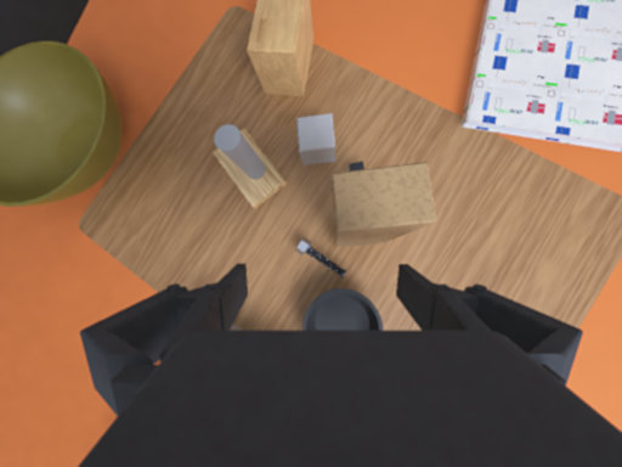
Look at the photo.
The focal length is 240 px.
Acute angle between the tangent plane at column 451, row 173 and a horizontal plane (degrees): 0
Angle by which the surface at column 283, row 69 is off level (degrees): 90
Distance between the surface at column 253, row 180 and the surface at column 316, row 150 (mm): 63
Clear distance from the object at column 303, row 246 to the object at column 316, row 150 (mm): 66
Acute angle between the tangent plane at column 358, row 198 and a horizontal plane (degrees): 0
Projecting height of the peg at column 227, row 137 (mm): 55
